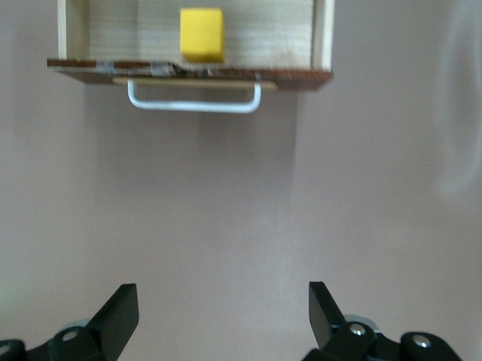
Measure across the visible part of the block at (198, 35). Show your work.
True span ≈ 5.1 cm
Endpoints: (180, 36), (223, 35)
Apparent span = sqrt((223 - 180)^2 + (36 - 35)^2) = 43 px
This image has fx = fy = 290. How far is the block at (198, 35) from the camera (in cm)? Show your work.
Depth = focal length * true span / apparent span = 290 * 5.1 / 43 = 34.4 cm
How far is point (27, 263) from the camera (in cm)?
52.0
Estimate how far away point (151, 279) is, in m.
0.517
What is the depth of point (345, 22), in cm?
49.4
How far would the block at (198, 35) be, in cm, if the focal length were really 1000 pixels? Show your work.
Depth = focal length * true span / apparent span = 1000 * 5.1 / 43 = 118.6 cm
